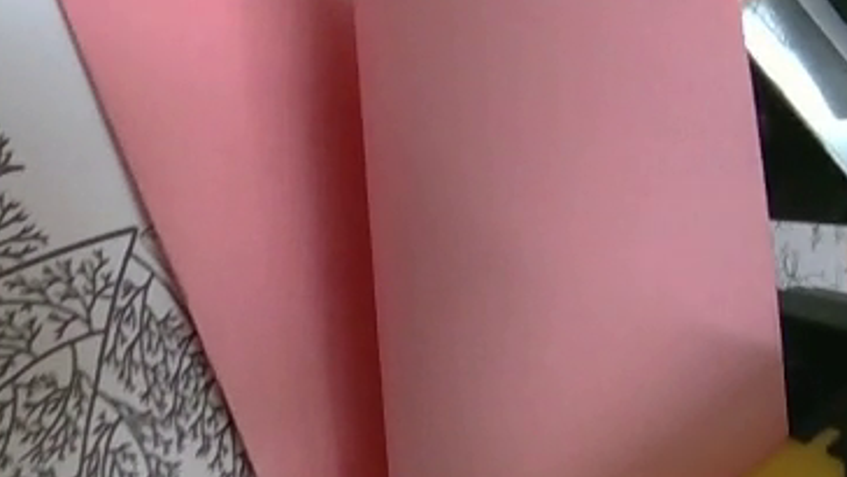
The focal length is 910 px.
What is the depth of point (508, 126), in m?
0.115
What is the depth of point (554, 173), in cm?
11.4
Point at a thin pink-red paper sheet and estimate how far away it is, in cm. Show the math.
Pixel: (566, 352)
Edges: (209, 353), (772, 259)
Size in pixels = √((772 - 209)² + (353 - 259)²) = 571 px
True size ≈ 7.6 cm
Depth = focal length × true size / size in pixels = 910 × 7.6 / 571 = 12.1 cm
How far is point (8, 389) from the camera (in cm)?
10.8
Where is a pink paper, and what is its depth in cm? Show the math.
Pixel: (575, 285)
Edges: (377, 306), (774, 276)
Size in pixels = √((774 - 377)² + (306 - 276)²) = 398 px
True size ≈ 5.2 cm
Depth = focal length × true size / size in pixels = 910 × 5.2 / 398 = 11.9 cm
